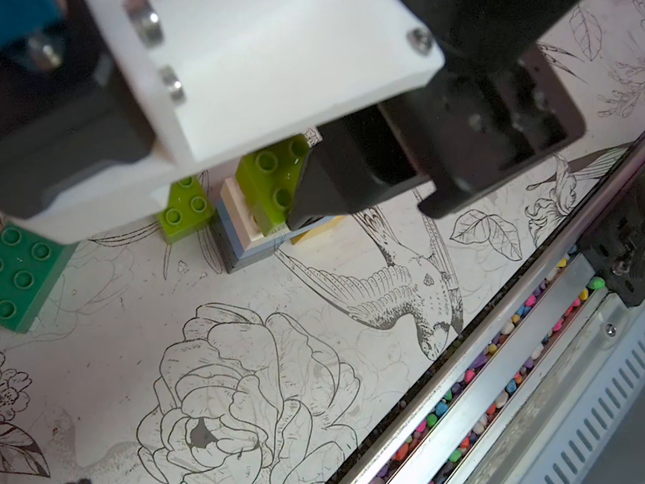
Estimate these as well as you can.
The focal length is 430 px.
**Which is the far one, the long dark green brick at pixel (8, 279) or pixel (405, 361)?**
Pixel (405, 361)

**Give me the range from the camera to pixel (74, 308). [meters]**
About 0.242 meters

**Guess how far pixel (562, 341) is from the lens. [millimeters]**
About 349 millimeters

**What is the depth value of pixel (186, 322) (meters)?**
About 0.260 meters

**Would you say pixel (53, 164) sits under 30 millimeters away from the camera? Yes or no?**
No

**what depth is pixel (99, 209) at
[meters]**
About 0.083 meters

